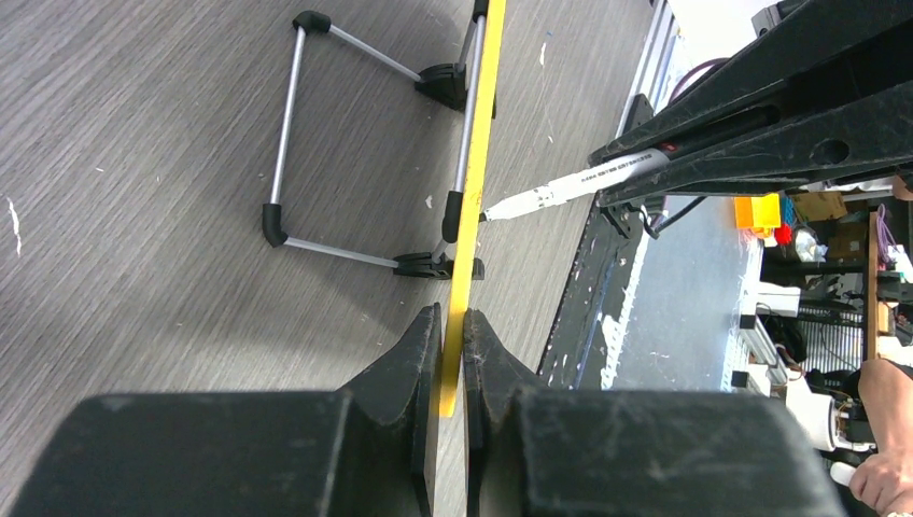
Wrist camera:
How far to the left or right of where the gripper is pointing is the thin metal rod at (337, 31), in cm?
left by 7.8 centimetres
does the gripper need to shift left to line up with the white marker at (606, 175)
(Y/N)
N
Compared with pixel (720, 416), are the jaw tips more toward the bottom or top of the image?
top
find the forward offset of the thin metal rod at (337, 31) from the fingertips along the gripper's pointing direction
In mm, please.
241 millimetres
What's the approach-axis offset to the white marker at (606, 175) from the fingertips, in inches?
2.5 inches
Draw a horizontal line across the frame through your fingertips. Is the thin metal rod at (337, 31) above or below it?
above
